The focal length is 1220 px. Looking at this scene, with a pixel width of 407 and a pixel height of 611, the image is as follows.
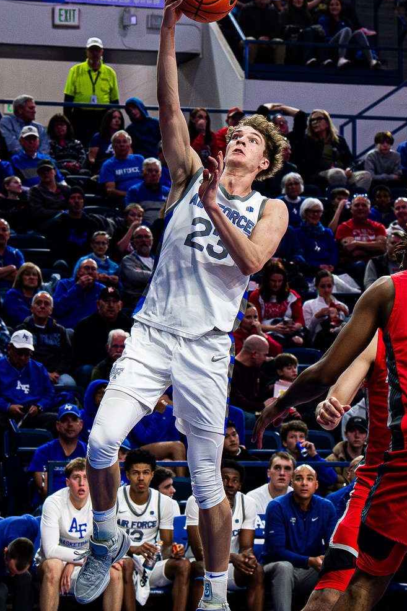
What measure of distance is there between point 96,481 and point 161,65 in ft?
6.13

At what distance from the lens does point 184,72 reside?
1983 cm

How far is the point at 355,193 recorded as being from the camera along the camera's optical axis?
15.1m

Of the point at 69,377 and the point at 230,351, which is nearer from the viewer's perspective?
the point at 230,351

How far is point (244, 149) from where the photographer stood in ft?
18.4

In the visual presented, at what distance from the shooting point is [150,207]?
13283 mm

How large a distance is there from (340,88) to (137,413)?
13871 millimetres

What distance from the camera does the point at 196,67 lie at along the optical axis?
1946 cm

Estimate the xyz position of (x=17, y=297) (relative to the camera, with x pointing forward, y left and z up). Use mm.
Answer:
(11467, 1748, 73)

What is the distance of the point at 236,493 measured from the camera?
9685 mm

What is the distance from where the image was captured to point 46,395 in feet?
35.4

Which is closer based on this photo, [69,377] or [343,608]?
[343,608]

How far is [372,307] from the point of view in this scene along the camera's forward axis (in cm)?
455

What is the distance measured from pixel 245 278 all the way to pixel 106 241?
667 cm

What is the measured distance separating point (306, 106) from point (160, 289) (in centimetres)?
1321

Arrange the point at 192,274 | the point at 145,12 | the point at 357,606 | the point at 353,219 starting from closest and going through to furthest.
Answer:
the point at 357,606 → the point at 192,274 → the point at 353,219 → the point at 145,12

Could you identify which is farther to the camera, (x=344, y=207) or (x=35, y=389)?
(x=344, y=207)

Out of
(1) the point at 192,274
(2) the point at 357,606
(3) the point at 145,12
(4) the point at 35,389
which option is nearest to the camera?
(2) the point at 357,606

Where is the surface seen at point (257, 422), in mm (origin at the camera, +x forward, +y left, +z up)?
(4724, -209, -453)

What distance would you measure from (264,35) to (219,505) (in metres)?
13.9

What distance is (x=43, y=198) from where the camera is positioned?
12959mm

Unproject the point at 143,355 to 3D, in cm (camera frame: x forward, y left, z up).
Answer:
(539, 27, -22)

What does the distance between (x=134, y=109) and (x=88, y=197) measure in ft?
4.58
